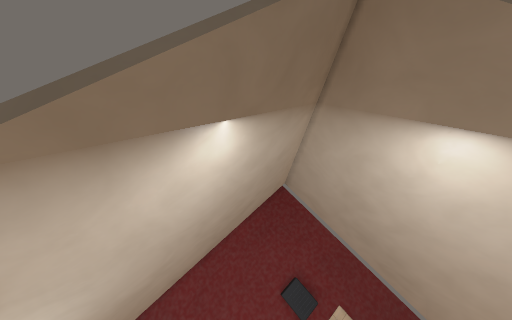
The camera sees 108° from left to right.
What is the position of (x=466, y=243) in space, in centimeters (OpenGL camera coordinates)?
(134.5, -53.3, -120.9)

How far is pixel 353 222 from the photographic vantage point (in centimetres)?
208.6

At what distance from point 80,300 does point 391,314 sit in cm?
292.5

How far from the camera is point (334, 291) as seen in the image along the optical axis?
2265mm

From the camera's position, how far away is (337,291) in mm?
2266

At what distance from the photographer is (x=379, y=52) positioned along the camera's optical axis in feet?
3.09

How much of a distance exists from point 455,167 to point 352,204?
0.99 m

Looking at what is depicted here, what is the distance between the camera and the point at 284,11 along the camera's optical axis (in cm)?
62.5

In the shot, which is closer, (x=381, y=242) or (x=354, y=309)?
(x=381, y=242)

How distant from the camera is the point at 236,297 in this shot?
2.22m

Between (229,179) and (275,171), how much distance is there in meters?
0.83

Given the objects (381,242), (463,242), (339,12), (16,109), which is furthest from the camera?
(381,242)

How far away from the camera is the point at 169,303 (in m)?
2.19

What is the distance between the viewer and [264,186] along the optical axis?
2.13 m

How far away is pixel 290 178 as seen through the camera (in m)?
2.65

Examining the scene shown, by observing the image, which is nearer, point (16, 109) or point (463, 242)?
point (16, 109)

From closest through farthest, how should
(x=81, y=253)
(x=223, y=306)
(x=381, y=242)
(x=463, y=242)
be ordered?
(x=81, y=253)
(x=463, y=242)
(x=381, y=242)
(x=223, y=306)

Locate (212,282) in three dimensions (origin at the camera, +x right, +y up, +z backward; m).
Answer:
(-0.526, -1.482, -2.290)

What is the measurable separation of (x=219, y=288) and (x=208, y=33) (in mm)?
2589

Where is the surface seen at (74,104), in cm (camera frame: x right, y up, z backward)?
(-38.3, 11.7, -40.0)

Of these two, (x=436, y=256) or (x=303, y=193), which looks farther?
(x=303, y=193)

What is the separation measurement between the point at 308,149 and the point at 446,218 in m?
1.09

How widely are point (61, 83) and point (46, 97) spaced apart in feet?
0.14
